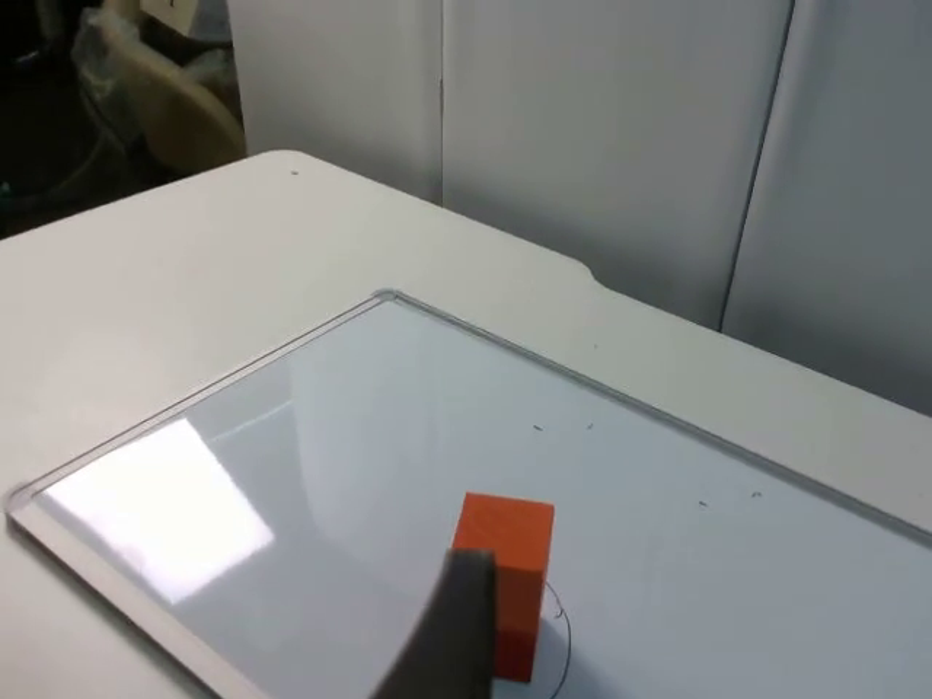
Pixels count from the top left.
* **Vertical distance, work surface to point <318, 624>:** 0.0in.
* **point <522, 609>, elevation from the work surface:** 2.8in.
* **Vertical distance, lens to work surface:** 17.2in.
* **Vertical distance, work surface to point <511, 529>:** 4.2in.
